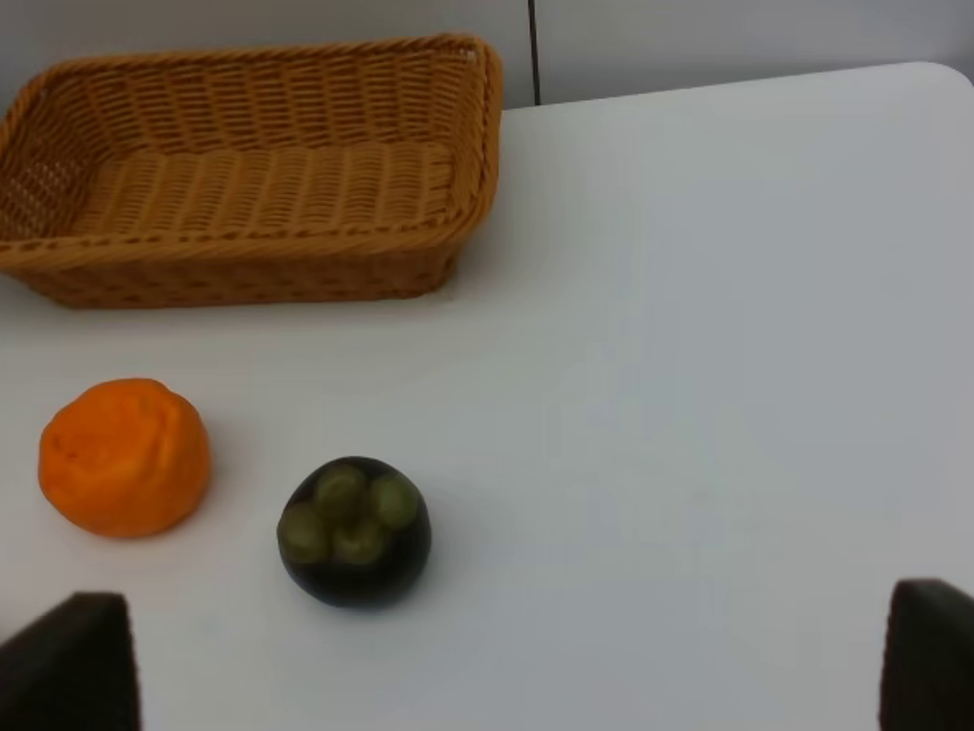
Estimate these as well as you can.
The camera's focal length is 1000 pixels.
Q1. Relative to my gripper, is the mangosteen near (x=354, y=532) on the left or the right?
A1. left

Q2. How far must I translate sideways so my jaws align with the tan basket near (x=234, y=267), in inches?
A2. left: 4

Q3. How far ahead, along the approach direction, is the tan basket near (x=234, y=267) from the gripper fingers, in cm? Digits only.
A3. 38

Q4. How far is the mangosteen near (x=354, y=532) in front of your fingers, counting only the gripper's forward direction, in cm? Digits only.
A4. 24

